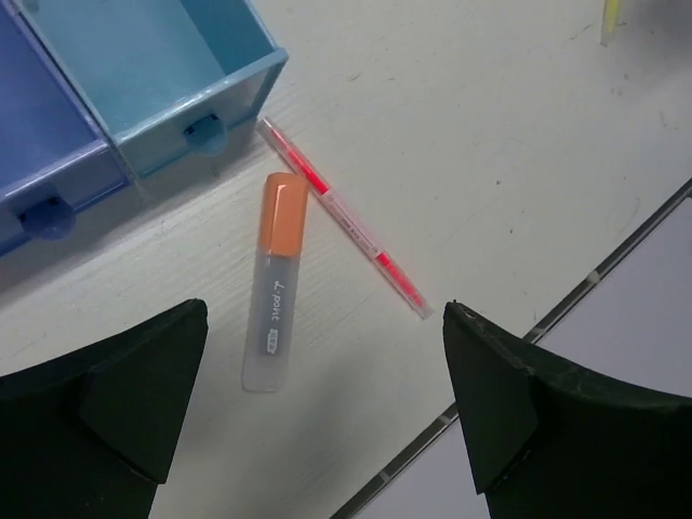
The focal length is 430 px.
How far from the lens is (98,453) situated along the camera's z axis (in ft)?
0.28

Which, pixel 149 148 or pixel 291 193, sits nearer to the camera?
pixel 149 148

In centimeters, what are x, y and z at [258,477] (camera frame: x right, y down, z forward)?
(-4.4, 11.9, 23.5)

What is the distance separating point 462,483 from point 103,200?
273mm

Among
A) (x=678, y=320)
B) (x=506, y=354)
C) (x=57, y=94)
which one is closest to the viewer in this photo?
(x=506, y=354)

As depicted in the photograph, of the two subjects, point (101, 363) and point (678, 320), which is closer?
point (101, 363)

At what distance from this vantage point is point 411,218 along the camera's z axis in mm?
268

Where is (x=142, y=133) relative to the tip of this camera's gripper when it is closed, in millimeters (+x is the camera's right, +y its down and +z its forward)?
(-65, -63, 1)

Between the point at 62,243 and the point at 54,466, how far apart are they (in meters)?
0.16

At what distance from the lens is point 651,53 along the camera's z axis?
34.5 cm

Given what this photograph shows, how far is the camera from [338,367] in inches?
9.90

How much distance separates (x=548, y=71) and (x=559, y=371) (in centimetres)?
29.7

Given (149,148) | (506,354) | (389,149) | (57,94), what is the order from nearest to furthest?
(506,354) → (149,148) → (57,94) → (389,149)

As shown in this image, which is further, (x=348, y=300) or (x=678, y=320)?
(x=678, y=320)

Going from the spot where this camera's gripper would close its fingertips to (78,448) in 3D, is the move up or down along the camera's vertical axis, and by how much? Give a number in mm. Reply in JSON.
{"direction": "down", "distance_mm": 18}

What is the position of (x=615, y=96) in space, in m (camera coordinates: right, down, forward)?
(0.219, -0.132, 0.331)

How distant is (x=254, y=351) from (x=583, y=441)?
188 mm

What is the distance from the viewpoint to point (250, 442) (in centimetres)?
23.4

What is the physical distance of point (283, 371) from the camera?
24.0 cm

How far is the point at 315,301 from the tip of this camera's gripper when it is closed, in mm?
98

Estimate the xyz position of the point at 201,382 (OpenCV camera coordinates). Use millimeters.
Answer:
(-73, 63, 226)

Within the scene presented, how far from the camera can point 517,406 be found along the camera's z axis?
0.09 metres

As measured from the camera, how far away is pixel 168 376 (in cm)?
11.8

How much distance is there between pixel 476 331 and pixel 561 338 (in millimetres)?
233

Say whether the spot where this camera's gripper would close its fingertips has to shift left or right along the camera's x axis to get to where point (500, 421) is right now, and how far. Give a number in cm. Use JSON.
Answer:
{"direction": "right", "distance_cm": 4.2}

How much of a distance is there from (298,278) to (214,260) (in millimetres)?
48

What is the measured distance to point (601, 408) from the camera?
5.9 centimetres
